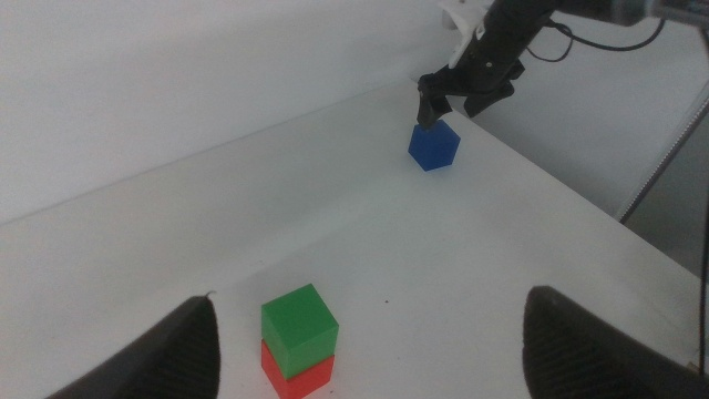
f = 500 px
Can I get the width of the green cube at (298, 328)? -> 6.0cm.
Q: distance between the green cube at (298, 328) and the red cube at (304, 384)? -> 7.5cm.
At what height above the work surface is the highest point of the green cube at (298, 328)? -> 10.6cm.
